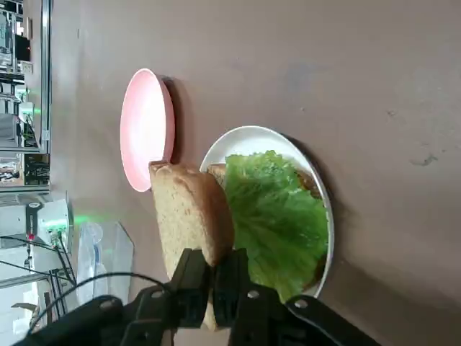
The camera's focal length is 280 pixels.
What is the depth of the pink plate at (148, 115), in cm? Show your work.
Actual size ~ 18.9 cm
Edges: (147, 69), (147, 189)
Size in pixels = 189 - 69 = 120 px
Depth = focal length * actual size / size in pixels = 280 * 18.9 / 120 = 44.1 cm
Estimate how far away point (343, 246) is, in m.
0.210
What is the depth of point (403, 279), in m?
0.178
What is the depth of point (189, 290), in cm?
10.8
